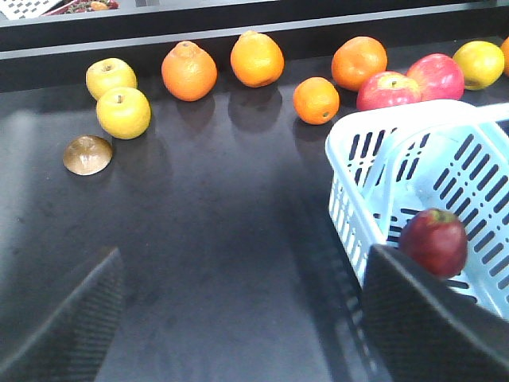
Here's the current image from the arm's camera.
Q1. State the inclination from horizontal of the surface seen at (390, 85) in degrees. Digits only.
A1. 10

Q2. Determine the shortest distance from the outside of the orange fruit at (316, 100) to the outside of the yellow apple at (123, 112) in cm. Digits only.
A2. 23

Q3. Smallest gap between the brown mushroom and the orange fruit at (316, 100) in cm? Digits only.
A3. 29

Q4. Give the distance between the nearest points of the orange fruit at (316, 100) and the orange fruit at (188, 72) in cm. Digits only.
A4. 14

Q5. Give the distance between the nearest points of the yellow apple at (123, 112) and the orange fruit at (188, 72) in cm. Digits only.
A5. 6

